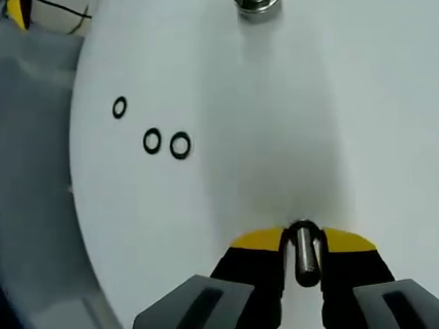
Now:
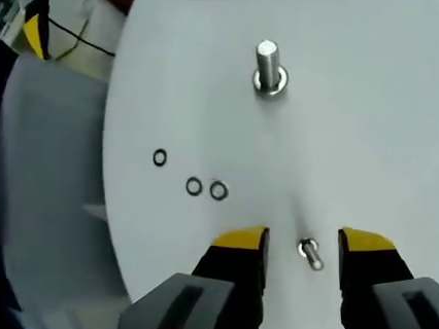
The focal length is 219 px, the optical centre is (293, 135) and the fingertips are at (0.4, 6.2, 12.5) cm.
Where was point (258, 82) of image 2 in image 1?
out of view
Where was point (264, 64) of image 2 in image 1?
out of view
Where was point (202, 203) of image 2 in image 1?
[162, 163]
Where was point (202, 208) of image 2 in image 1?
[162, 171]
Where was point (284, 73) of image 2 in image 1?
out of view
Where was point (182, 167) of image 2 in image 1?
[143, 116]
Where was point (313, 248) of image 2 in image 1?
[307, 237]
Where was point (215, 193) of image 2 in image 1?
[176, 149]
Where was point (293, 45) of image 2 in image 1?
out of view
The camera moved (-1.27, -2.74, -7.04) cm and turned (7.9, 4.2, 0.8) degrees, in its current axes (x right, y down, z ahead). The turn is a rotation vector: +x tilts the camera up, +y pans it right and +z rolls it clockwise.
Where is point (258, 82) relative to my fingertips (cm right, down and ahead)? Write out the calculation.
In image 1: out of view, so can't triangulate
Depth: about 21.4 cm
Right of the camera: about -3.6 cm
Down from the camera: about -5.3 cm
Offset = (right, down, depth) - fingertips = (-3.6, -5.3, 21.4) - (0.4, 6.2, 12.5) = (-4.0, -11.5, 8.9) cm
Between the fingers? no
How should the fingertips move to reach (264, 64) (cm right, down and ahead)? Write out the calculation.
In image 1: out of view, so can't triangulate
Depth: about 17.5 cm
Right of the camera: about -2.5 cm
Down from the camera: about -6.0 cm
Offset = (right, down, depth) - fingertips = (-2.5, -6.0, 17.5) - (0.4, 6.2, 12.5) = (-2.9, -12.2, 5.0) cm
Between the fingers? no
